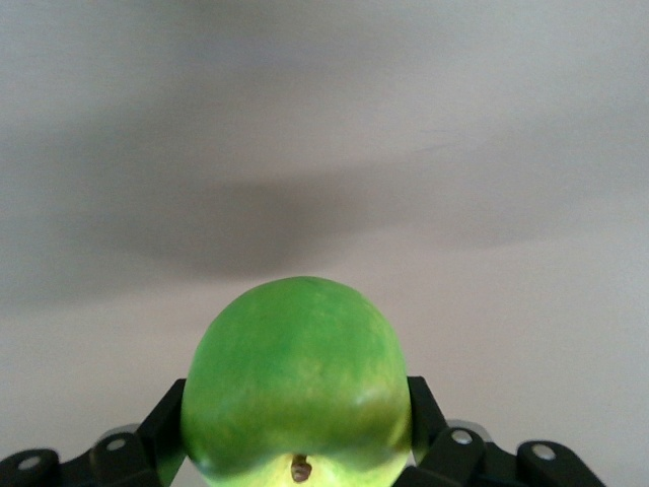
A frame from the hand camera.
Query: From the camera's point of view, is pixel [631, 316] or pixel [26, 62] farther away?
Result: pixel [631, 316]
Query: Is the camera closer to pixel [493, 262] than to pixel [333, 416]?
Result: no
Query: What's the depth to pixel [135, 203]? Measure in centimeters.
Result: 24.7 centimeters
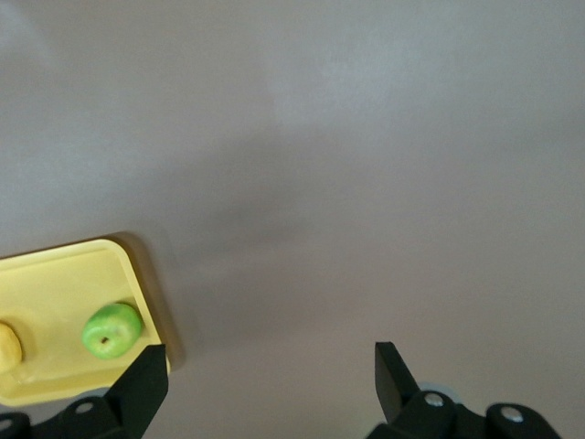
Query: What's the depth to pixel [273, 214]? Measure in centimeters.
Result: 53.5 centimeters
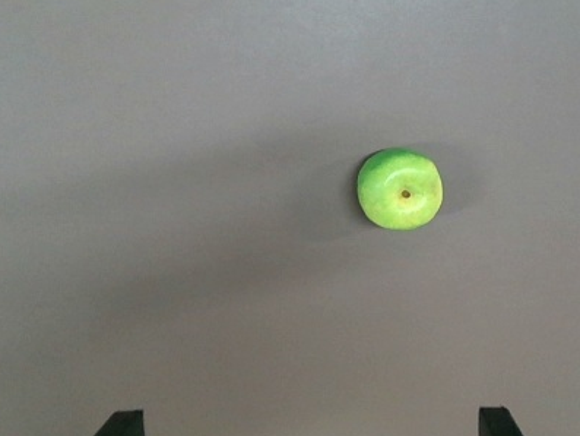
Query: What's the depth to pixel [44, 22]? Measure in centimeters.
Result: 54.7 centimeters
